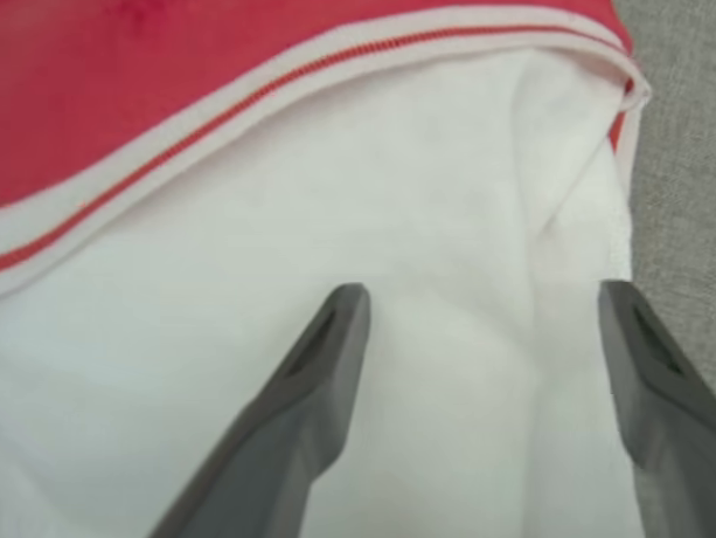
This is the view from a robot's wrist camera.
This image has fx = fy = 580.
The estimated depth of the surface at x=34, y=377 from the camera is 4.5 in.
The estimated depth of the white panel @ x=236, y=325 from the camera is 4.6 in.
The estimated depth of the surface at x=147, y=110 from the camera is 4.8 in.
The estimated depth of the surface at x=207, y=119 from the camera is 4.6 in.
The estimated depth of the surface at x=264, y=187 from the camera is 4.7 in.
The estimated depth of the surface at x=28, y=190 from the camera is 4.8 in.
